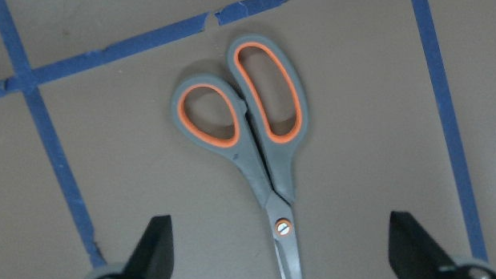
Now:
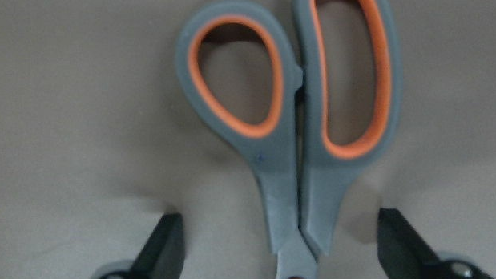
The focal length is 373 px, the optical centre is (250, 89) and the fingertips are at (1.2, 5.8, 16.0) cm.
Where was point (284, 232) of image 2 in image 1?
[265, 194]
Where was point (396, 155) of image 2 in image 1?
[319, 131]
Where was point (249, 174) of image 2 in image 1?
[232, 167]
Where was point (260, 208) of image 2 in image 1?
[246, 185]
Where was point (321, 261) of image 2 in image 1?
[293, 204]
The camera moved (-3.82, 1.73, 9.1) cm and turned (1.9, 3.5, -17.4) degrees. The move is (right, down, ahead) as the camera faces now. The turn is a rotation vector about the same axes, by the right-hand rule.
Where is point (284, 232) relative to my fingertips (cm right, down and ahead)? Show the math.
Match in image 1: (265, 194)
Lens distortion: small
Corrected for the turn = (265, 194) rotated by (-1.9, -3.5, 17.4) degrees = (208, 204)
Parallax in x = 208 - 284 = -76 px
Pixels from centre = 208 - 250 = -42 px
Depth = (focal length * move right - pixels from centre * move ahead) / parallax = (373 * (-3.82) - (-42) * 9.1) / (-76) = (-1424.86 - (-382.2)) / (-76) = -1042.66 / (-76) = 13.7 cm
Right of the camera = (x - centre x) * depth / focal length = (284 - 250) * 13.7 / 373 = 1.2 cm
Down from the camera = (y - centre y) * depth / focal length = (232 - 89) * 13.7 / 373 = 5.3 cm
From the fingertips = (right, down, depth) - fingertips = (1.2, 5.3, 13.7) - (1.2, 5.8, 16.0) = (0.0, -0.5, -2.3) cm
Is that point where the fingertips would close? yes
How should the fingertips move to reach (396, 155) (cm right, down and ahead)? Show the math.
Match in image 1: (319, 131)
Lens distortion: small
Corrected for the turn = (319, 131) rotated by (-1.9, -3.5, 17.4) degrees = (279, 158)
Parallax in x = 279 - 396 = -117 px
Pixels from centre = 279 - 250 = 29 px
Depth = (focal length * move right - pixels from centre * move ahead) / parallax = (373 * (-3.82) - 29 * 9.1) / (-117) = (-1424.86 - 263.9) / (-117) = -1688.76 / (-117) = 14.4 cm
Right of the camera = (x - centre x) * depth / focal length = (396 - 250) * 14.4 / 373 = 5.6 cm
Down from the camera = (y - centre y) * depth / focal length = (155 - 89) * 14.4 / 373 = 2.5 cm
From the fingertips = (right, down, depth) - fingertips = (5.6, 2.5, 14.4) - (1.2, 5.8, 16.0) = (4.4, -3.3, -1.6) cm
Is that point where the fingertips would close? no
